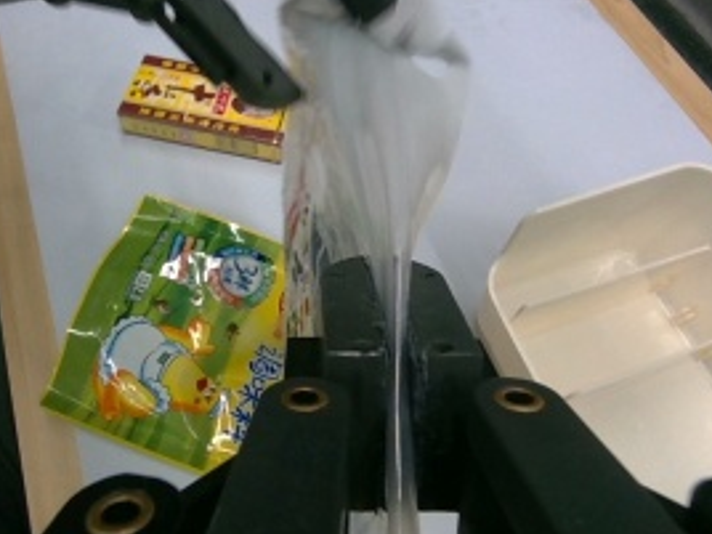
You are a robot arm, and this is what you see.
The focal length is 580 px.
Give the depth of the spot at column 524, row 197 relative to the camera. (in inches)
The spot at column 524, row 197 sits about 16.6 inches away.
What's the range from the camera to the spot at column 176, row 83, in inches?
Close to 16.3 inches.
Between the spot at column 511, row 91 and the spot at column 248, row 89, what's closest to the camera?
That's the spot at column 248, row 89.
